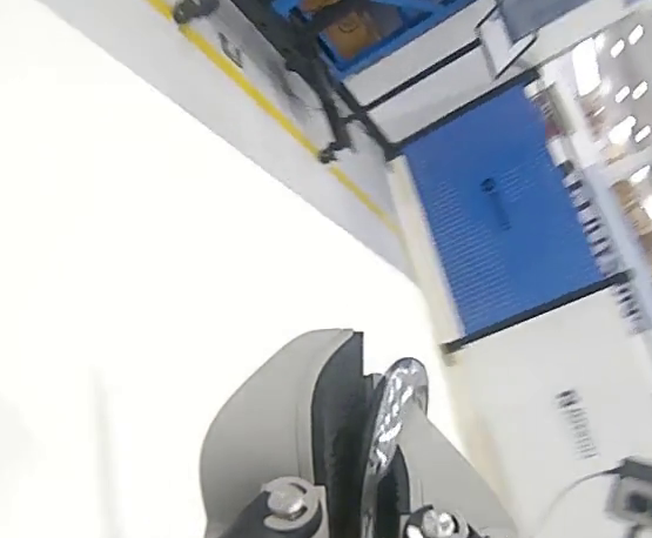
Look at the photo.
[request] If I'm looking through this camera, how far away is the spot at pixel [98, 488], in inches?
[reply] 10.3 inches
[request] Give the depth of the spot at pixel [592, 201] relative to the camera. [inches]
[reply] 141.3 inches
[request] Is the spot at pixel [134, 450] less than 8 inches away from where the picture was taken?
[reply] Nope
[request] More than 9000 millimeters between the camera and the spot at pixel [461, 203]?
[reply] Nope
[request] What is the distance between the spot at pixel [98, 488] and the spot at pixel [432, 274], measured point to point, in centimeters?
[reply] 376.0 centimeters
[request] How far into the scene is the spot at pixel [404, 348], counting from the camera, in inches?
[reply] 28.5 inches
